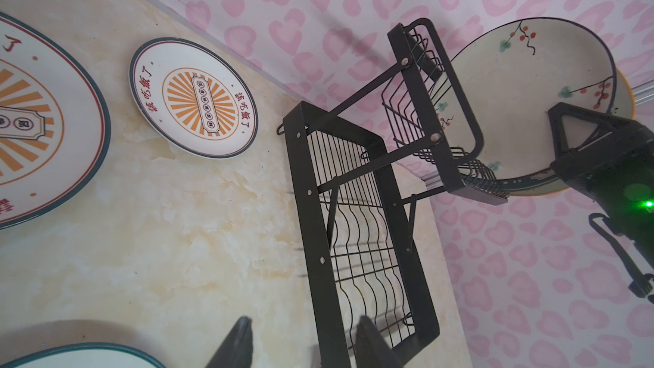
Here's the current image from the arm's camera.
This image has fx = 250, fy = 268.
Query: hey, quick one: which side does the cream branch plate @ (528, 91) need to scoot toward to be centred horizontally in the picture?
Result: left
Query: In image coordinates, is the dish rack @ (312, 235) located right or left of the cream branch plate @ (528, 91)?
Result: left
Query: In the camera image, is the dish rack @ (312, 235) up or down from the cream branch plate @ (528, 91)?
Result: down
